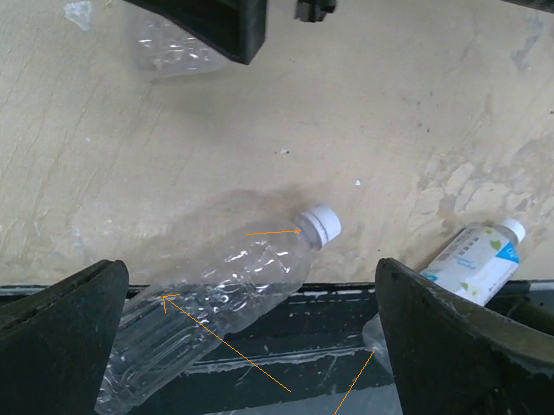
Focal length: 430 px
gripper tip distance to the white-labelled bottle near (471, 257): 34.2 cm
